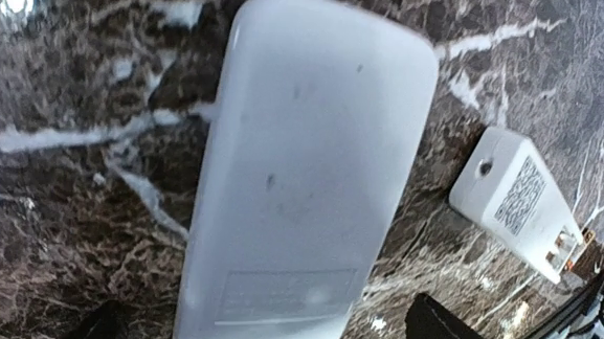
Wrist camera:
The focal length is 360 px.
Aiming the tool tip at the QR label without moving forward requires 0.094 meters to the right and 0.016 meters up.
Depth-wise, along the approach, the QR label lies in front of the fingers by 0.026 meters.
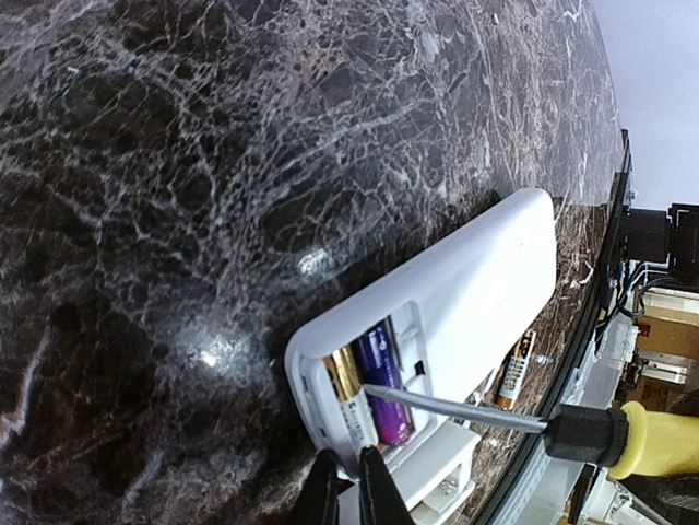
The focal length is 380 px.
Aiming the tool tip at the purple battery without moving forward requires 0.006 meters to the right and 0.031 meters up.
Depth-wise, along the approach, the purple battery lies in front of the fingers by 0.012 meters.
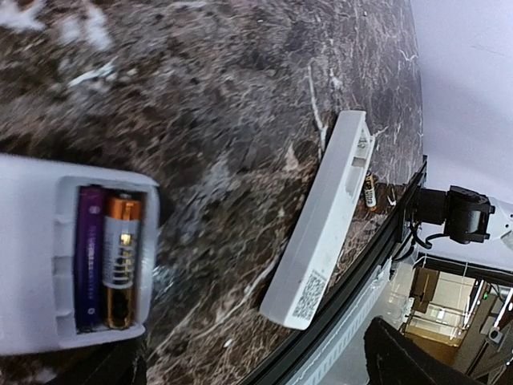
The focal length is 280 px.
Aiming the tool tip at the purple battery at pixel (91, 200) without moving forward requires 0.044 meters to the left and 0.059 meters up.
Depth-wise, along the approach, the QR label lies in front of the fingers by 0.045 meters.
